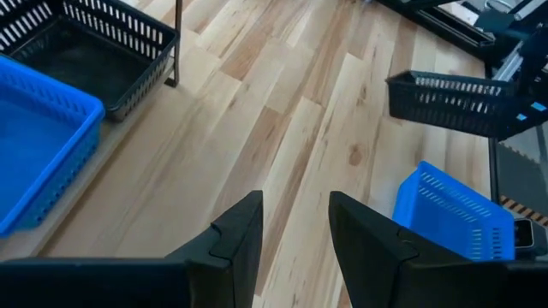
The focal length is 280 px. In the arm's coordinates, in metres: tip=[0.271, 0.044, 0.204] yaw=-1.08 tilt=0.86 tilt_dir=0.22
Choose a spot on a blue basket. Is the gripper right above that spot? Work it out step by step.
Blue basket: at (442, 210)
Spot straight below the gripper: (226, 263)
Error right in the image ≈ 0.313 m
Error up in the image ≈ 0.081 m
Image right, in the arm's axes = (cos(yaw), sin(yaw)) = (cos(-1.08), sin(-1.08)) = (0.471, -0.882)
Image up, in the arm's axes = (-sin(yaw), cos(yaw)) = (0.882, 0.471)
Move = error right × image right + error up × image up = 0.313 × (0.471, -0.882) + 0.081 × (0.882, 0.471) = (0.219, -0.238) m
New position = tip + move = (0.271, 0.044) + (0.219, -0.238) = (0.490, -0.194) m
Distance to move = √(0.219² + (-0.238)²) = 0.323 m
Lined up (within 0.02 m)? 0.323 ≥ 0.02, so no
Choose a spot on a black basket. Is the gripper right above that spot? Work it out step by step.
Black basket: at (90, 42)
Spot straight below the gripper: (226, 263)
Error right in the image ≈ -0.183 m
Error up in the image ≈ 0.231 m
Image right, in the arm's axes = (cos(yaw), sin(yaw)) = (cos(-1.08), sin(-1.08)) = (0.471, -0.882)
Image up, in the arm's axes = (-sin(yaw), cos(yaw)) = (0.882, 0.471)
Move = error right × image right + error up × image up = -0.183 × (0.471, -0.882) + 0.231 × (0.882, 0.471) = (0.118, 0.270) m
New position = tip + move = (0.271, 0.044) + (0.118, 0.270) = (0.389, 0.314) m
Distance to move = √(0.118² + 0.270²) = 0.295 m
Lined up (within 0.02 m)? 0.295 ≥ 0.02, so no
